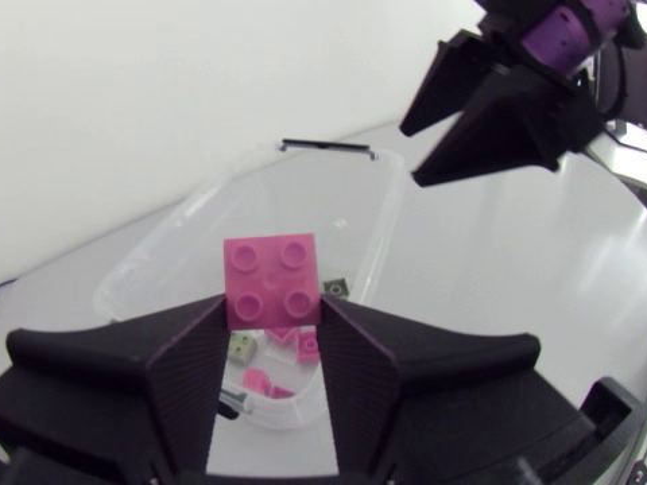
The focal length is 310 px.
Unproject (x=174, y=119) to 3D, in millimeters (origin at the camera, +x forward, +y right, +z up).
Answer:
(500, -280, 237)

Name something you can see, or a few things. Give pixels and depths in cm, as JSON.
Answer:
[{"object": "red brick", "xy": [274, 280], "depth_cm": 10.1}]

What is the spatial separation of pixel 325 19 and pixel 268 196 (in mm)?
473

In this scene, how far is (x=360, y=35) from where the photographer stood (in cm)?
62.8

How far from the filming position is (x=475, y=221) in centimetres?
49.3

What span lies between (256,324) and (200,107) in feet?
1.819

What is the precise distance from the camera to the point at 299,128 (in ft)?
2.243

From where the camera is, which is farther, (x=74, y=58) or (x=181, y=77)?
(x=181, y=77)

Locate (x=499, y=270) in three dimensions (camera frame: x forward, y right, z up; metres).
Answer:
(0.409, 0.269, -0.045)

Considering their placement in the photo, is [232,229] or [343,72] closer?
[232,229]

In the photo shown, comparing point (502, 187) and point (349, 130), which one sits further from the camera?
point (349, 130)

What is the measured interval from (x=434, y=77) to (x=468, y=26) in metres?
1.045

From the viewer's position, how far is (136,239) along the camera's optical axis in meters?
0.507

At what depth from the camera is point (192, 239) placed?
29.7cm

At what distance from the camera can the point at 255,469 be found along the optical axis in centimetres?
23.8

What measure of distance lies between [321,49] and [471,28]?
72.1 centimetres

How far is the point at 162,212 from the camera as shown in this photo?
1.871 ft

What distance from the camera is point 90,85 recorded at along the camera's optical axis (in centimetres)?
36.3
